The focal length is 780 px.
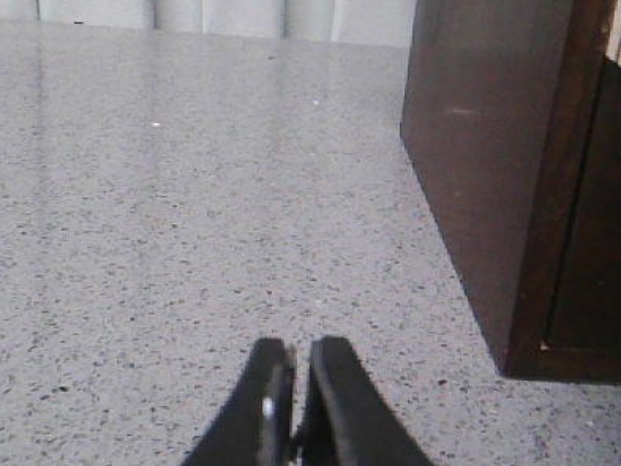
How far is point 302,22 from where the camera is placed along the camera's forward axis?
0.697m

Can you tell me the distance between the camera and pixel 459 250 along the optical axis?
1.094 feet

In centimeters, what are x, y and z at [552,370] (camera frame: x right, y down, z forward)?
(8.2, 4.7, 27.3)

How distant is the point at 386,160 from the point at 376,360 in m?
0.195

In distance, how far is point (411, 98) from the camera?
457mm

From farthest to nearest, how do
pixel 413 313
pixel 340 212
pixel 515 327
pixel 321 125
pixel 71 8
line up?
1. pixel 71 8
2. pixel 321 125
3. pixel 340 212
4. pixel 413 313
5. pixel 515 327

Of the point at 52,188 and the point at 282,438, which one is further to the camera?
the point at 52,188

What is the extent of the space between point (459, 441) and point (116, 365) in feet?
0.374

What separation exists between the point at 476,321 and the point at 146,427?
0.132 m

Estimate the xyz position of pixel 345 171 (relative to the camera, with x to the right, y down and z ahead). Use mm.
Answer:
(19, -34, 432)

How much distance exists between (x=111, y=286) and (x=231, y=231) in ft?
0.221

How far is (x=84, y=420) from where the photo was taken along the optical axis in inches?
9.49

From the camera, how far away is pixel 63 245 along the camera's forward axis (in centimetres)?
33.6

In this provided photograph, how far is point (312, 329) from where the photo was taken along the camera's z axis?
293mm

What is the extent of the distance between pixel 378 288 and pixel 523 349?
0.235 feet

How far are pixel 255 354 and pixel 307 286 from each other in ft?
0.695

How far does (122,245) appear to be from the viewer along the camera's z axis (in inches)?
13.38

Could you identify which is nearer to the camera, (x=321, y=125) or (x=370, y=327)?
(x=370, y=327)

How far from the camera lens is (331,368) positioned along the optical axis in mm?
102

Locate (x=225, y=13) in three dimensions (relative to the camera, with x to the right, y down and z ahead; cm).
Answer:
(-7.7, -19.7, 68.6)

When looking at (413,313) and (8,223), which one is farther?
(8,223)

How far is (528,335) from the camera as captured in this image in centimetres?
26.6

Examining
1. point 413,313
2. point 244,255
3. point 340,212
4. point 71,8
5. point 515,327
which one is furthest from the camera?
point 71,8
